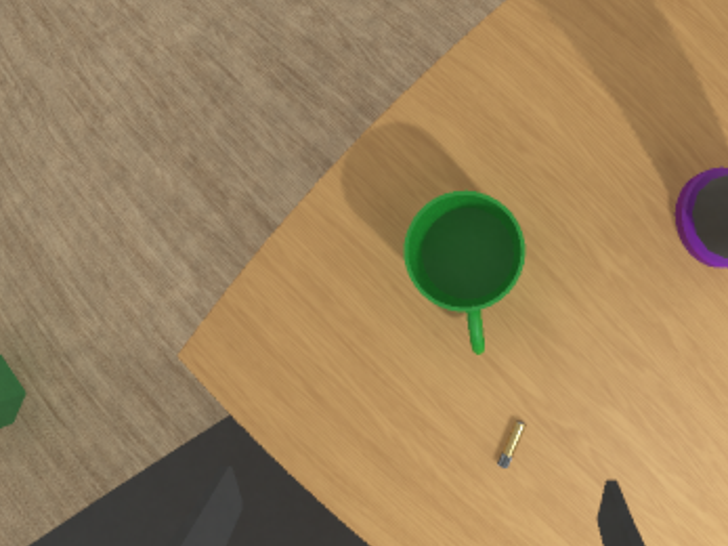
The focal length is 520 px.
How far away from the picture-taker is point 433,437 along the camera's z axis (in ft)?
1.45

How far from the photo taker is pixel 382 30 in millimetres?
1269

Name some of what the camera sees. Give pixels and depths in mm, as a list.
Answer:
- mug (464, 255): 427 mm
- battery (510, 444): 415 mm

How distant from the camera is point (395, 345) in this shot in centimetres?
44.6

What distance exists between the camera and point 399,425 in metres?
0.45

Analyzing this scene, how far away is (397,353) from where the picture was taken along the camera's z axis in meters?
0.45

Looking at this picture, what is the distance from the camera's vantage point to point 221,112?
4.510ft

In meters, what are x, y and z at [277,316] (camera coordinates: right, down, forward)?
(-0.080, 0.038, 0.471)

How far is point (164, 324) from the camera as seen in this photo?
142.7cm

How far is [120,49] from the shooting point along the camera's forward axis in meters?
1.46
